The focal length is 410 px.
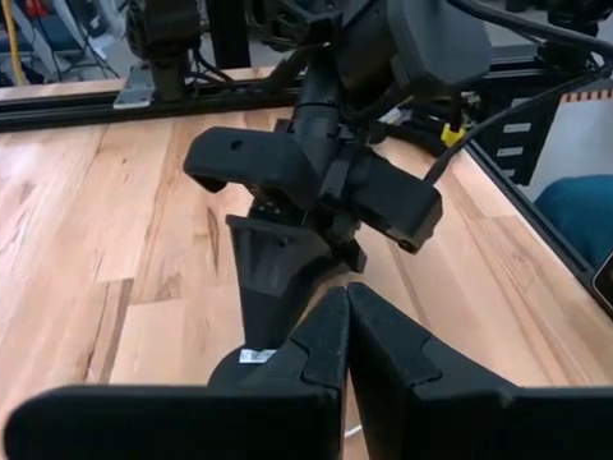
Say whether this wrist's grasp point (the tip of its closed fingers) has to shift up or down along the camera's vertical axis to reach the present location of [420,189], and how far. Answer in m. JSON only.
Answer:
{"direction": "up", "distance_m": 0.044}

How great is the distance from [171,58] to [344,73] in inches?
15.88

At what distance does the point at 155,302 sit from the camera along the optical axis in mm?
334

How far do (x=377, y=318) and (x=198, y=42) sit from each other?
1.884 ft

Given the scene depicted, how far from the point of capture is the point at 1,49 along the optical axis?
1.91 meters

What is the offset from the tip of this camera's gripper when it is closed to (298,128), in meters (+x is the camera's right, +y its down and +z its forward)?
(-0.016, -0.082, 0.143)

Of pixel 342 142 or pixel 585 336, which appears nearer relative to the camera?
pixel 342 142

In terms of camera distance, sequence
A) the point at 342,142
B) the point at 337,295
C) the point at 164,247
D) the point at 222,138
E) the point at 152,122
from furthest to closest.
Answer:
the point at 152,122 > the point at 164,247 > the point at 342,142 > the point at 222,138 > the point at 337,295

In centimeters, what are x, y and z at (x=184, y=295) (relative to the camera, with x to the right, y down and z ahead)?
(-10.0, 5.4, 33.8)

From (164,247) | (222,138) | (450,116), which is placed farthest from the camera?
(450,116)

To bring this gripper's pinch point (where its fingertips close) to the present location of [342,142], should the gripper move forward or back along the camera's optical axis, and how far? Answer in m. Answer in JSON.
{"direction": "forward", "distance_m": 0.142}

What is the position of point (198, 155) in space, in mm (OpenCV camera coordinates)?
(-56, -38, 214)

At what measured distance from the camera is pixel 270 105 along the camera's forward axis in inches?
23.66

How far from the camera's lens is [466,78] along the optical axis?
213 millimetres

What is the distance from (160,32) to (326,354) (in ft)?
1.81

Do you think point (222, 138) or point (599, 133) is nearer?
point (222, 138)

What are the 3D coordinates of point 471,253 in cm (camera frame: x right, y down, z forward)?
(14.6, 2.1, 36.1)

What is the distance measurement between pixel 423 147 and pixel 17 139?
21.01 inches

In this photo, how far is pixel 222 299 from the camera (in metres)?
0.33

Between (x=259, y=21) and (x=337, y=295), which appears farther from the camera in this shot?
(x=259, y=21)

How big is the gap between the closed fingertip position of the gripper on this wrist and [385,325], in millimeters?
31

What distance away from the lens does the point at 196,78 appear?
615 mm

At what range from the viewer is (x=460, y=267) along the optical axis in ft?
1.15

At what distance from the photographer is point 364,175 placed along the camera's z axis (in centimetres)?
25.3

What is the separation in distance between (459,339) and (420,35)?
0.21 m

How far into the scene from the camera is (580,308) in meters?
0.31
